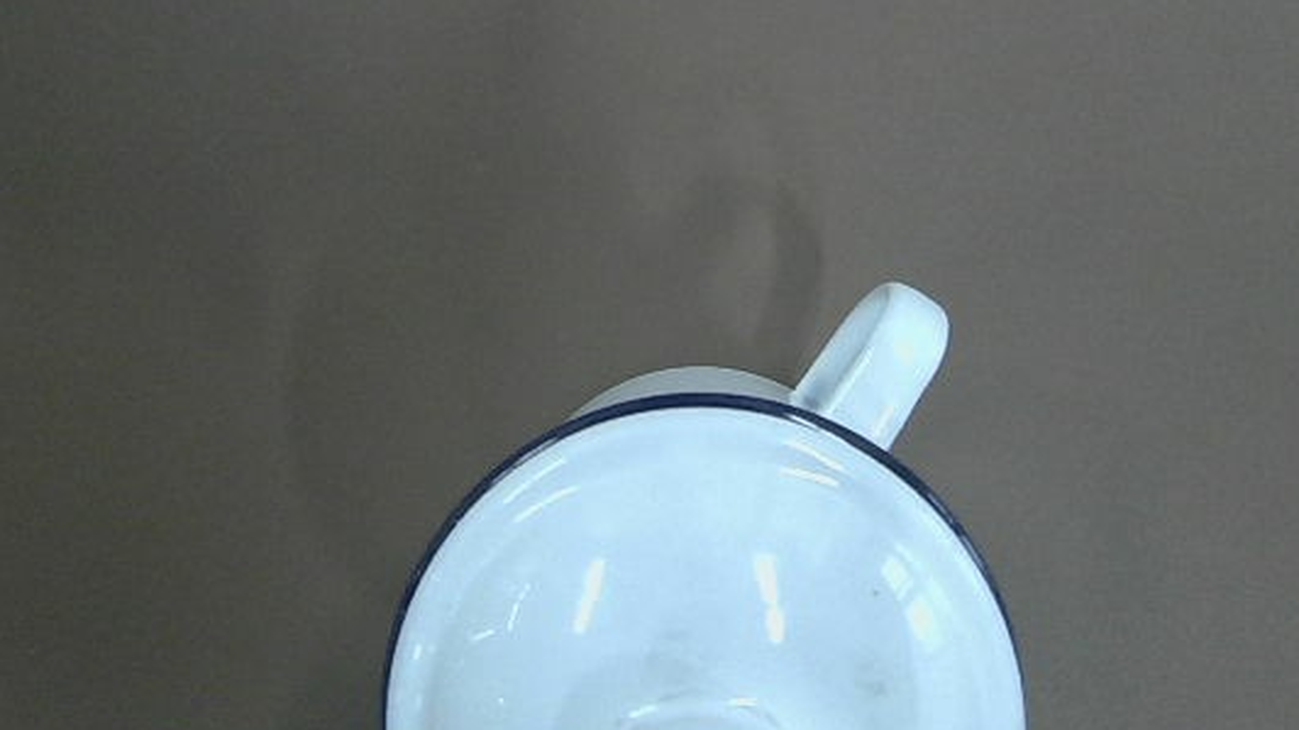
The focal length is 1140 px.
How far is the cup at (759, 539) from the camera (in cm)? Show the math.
True span ≈ 8.5 cm
Opposite edges: (435, 539), (968, 539)
Span in pixels = 968 - 435 = 533 px
Depth = focal length · true span / span in pixels = 1140 · 8.5 / 533 = 18.2 cm
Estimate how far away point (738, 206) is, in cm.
29.1
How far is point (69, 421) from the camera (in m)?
0.298
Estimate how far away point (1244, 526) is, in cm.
28.4
